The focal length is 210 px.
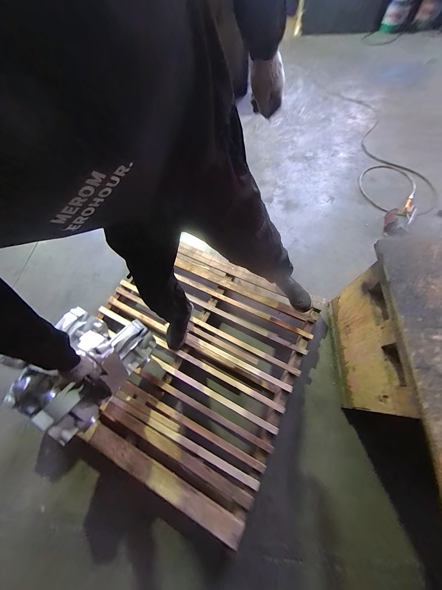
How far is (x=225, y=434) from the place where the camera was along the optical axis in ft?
3.441

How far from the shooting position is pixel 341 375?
1130 millimetres

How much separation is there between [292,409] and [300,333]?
45.7 centimetres

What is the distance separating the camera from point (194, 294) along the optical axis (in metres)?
1.414

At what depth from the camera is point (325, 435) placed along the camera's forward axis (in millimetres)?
1123

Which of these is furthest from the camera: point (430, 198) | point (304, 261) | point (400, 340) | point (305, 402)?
point (430, 198)

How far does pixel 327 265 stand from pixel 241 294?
2.243 ft

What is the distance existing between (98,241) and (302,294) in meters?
1.466

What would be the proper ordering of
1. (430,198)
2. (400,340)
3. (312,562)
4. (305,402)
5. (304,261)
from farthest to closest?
(430,198) > (304,261) > (305,402) > (312,562) > (400,340)

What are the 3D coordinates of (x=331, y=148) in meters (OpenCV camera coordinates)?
(1.073, -1.425, 2.082)

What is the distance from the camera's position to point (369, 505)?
1.016 metres

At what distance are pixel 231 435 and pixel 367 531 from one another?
2.332 ft

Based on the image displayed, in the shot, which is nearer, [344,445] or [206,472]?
[206,472]

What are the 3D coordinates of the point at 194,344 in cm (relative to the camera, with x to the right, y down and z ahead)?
(-14.5, 27.5, 118.0)

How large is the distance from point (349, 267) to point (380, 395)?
88.7 cm

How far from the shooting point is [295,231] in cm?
164.5

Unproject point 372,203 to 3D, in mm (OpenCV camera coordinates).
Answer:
(1243, -748, 1758)

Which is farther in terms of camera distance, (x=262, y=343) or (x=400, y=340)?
(x=262, y=343)

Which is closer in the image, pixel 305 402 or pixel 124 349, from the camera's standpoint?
pixel 124 349

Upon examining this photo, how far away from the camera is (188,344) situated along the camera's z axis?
46.14 inches

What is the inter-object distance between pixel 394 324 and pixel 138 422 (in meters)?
1.211

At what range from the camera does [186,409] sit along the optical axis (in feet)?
3.647

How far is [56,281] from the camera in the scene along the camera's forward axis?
1433mm
